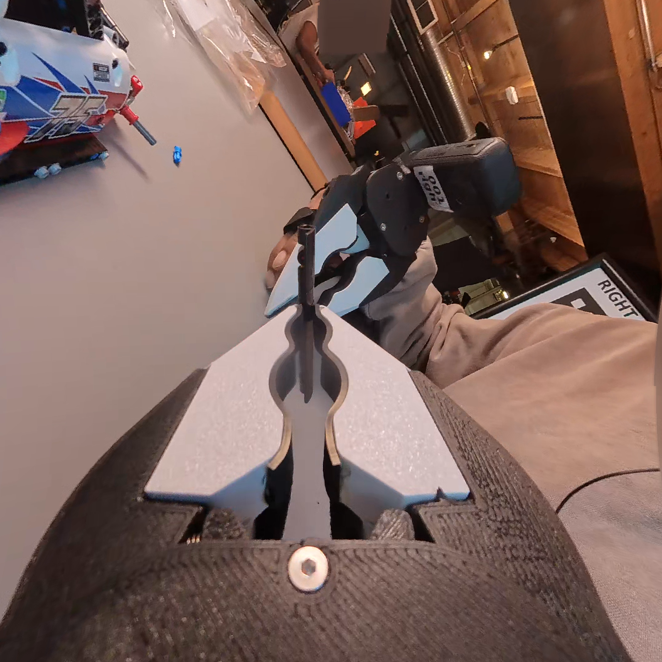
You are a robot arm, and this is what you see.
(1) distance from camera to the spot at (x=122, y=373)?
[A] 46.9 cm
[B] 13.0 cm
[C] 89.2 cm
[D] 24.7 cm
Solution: [B]
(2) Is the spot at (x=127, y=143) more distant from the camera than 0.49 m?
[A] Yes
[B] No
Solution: [B]
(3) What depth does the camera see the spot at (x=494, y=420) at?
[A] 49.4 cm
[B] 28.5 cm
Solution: [B]
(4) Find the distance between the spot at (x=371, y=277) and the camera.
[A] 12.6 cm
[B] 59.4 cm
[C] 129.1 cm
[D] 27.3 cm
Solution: [D]
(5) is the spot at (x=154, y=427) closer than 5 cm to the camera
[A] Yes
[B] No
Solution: [B]
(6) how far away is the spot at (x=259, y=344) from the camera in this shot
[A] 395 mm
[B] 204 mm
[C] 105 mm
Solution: [C]
